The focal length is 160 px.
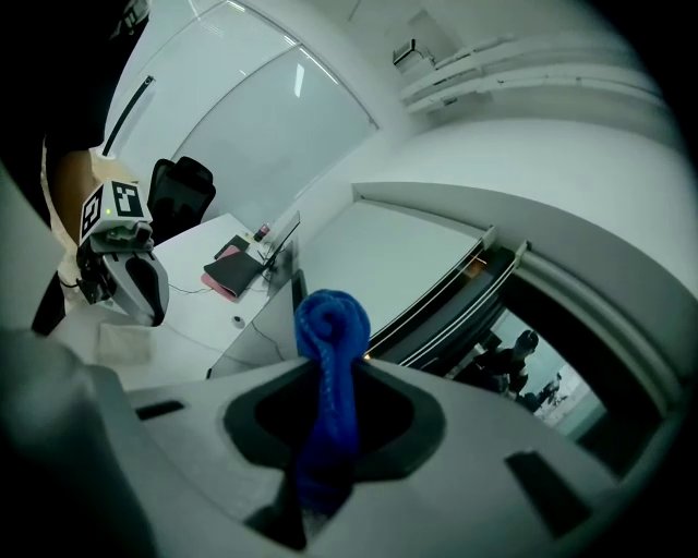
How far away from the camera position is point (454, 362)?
1.797ft

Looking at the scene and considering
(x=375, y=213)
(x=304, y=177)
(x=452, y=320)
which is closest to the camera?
(x=452, y=320)

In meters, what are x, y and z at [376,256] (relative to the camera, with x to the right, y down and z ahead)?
(0.180, -0.100, 0.817)

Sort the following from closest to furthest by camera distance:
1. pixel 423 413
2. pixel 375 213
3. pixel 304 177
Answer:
pixel 423 413 < pixel 375 213 < pixel 304 177

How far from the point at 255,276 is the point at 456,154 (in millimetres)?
1353

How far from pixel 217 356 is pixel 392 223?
3.348ft

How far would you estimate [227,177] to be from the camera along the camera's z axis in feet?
3.791

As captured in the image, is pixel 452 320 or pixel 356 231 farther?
pixel 356 231

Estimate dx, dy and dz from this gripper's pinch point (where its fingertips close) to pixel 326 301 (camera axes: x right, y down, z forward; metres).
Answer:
(-0.003, -0.036, 0.008)

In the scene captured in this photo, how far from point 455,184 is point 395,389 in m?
0.720

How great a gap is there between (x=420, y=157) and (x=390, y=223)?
533 mm

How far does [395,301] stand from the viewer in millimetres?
594

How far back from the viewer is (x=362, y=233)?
105.2cm

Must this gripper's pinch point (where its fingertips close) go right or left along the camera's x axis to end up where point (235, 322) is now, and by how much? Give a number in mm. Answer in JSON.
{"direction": "left", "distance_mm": 438}

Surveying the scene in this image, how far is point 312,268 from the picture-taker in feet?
3.987

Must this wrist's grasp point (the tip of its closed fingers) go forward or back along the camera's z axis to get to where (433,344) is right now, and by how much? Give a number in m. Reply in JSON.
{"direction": "forward", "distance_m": 0.374}

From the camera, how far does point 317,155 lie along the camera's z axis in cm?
128.7

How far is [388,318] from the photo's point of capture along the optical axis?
1.856 feet

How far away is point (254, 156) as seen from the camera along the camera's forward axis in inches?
45.20

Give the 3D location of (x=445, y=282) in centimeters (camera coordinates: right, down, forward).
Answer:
(36.5, 2.2, 52.0)

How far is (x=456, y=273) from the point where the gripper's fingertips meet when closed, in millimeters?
583

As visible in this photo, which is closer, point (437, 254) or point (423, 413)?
point (423, 413)

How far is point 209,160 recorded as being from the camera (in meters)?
1.035

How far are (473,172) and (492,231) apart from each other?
0.802ft

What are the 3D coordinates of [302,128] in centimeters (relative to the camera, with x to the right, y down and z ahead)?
(-33.5, -129.9, 113.2)

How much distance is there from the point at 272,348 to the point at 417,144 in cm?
170.9

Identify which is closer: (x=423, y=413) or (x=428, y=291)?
(x=423, y=413)
